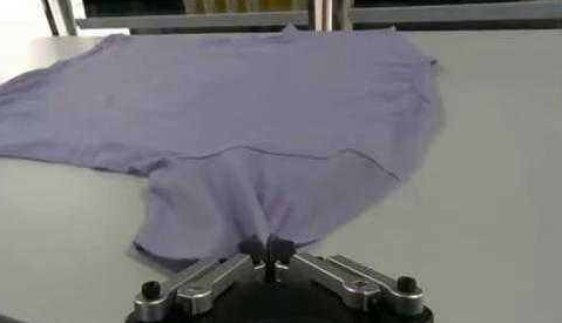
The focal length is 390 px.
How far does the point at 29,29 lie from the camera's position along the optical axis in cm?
222.7

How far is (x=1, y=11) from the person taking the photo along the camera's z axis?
7.308ft

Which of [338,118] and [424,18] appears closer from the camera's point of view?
[338,118]

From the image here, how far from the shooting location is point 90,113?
1.456ft

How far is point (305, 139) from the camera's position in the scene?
1.159 feet

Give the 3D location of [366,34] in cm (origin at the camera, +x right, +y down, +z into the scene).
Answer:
(13.0, -19.3, 60.3)

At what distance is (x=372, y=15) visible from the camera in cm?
109.2

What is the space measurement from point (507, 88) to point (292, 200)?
290 mm

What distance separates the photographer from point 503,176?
0.296 meters

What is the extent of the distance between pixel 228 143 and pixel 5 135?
0.853ft

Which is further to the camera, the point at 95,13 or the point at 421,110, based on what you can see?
the point at 95,13

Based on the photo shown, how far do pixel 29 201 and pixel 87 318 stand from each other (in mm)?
150

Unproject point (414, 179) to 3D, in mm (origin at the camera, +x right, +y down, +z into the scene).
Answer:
(100, 13, 299)

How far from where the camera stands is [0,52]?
29.48 inches

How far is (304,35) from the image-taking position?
62.2 cm

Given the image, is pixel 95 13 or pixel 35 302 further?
pixel 95 13

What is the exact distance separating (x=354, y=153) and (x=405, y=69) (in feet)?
0.661

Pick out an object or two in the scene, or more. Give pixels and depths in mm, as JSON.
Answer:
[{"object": "fabric", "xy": [230, 107], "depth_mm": 428}]
